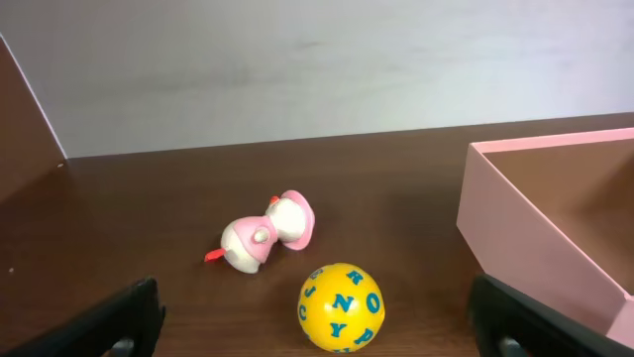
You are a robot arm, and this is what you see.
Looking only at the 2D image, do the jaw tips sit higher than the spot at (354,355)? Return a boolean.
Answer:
True
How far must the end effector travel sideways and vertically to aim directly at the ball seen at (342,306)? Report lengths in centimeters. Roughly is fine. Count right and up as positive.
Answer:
(2, -11)
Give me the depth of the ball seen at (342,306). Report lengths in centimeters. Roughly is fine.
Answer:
23
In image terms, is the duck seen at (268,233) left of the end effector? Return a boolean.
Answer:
True
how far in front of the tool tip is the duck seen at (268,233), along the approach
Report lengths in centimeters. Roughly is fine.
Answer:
20
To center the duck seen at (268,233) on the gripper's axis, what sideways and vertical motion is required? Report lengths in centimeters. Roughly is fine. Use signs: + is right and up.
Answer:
(-5, -12)
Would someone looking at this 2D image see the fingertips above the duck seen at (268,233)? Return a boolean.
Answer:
False
